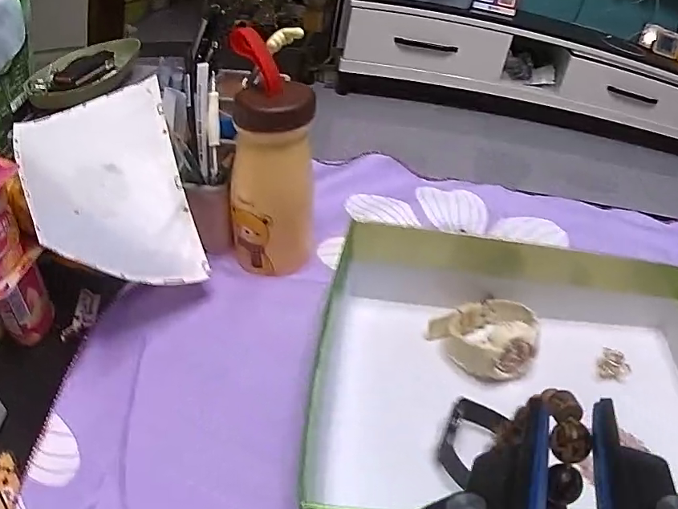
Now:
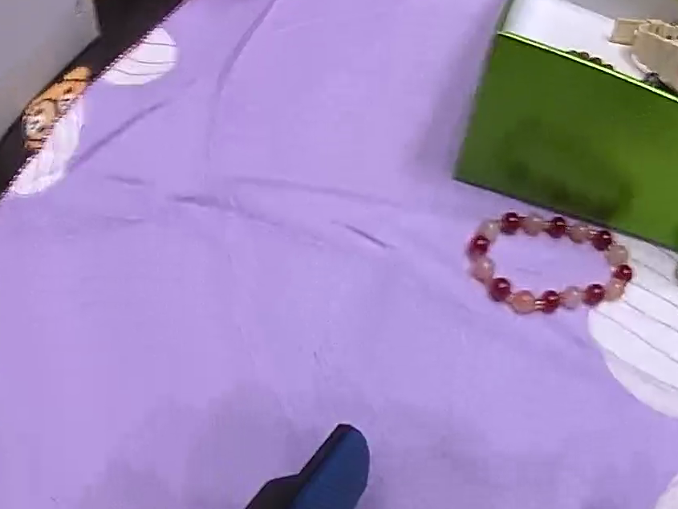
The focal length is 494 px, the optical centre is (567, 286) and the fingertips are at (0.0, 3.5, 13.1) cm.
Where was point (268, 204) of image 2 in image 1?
out of view
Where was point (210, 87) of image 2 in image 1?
[117, 488]
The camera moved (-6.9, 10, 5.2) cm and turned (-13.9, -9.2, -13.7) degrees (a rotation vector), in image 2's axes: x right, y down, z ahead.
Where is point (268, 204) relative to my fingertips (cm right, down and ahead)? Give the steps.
Same point in image 1: out of view, so can't triangulate
Depth ≈ 16.0 cm
Right of the camera ≈ -11.3 cm
Down from the camera ≈ -3.1 cm
Offset = (right, down, depth) - fingertips = (-11.3, -3.1, 16.0) - (0.0, 3.5, 13.1) = (-11.3, -6.6, 2.9) cm
Would closing now pinch that exact spot? no
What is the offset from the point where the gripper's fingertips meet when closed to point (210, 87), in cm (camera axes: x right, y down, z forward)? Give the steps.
Same point in image 1: (117, 488)
Lens distortion: too large to triangulate
Depth ≈ 17.3 cm
Right of the camera ≈ -16.8 cm
Down from the camera ≈ -9.3 cm
Offset = (right, down, depth) - fingertips = (-16.8, -9.3, 17.3) - (0.0, 3.5, 13.1) = (-16.8, -12.8, 4.2) cm
Would closing now pinch that exact spot? no
